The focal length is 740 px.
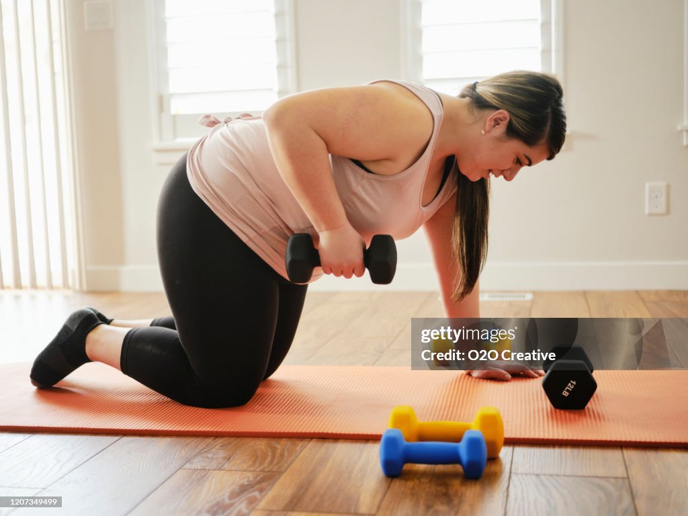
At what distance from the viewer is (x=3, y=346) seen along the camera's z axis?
2.22 meters

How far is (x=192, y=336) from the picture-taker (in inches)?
55.6

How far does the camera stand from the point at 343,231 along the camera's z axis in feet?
4.23

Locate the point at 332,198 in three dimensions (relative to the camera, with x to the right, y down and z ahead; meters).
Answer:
(-0.02, -0.10, 1.28)

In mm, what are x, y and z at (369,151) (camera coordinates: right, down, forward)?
(44, -186, 1286)

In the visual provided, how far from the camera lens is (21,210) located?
357 cm

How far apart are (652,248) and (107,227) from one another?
2.46 metres

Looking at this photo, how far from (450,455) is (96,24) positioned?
9.87 feet

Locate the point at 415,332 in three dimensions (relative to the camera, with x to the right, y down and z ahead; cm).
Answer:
(22, 23, 226)

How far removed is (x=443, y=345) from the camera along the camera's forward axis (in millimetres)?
1715

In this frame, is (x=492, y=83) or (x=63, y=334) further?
(x=63, y=334)

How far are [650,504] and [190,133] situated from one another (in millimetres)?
2781

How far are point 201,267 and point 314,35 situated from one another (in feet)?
6.79

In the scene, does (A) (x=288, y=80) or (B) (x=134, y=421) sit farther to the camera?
(A) (x=288, y=80)

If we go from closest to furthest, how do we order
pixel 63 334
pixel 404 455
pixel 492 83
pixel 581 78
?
pixel 404 455
pixel 492 83
pixel 63 334
pixel 581 78

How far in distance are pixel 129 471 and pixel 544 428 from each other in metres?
0.69

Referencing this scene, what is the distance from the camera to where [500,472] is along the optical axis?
3.61 feet

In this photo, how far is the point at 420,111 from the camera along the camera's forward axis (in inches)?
51.2

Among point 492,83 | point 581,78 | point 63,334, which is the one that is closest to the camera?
point 492,83

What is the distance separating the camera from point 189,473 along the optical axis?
1.14m

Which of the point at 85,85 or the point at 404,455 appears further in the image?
the point at 85,85

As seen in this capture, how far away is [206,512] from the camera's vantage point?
99cm

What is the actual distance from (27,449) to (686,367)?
1.40 m
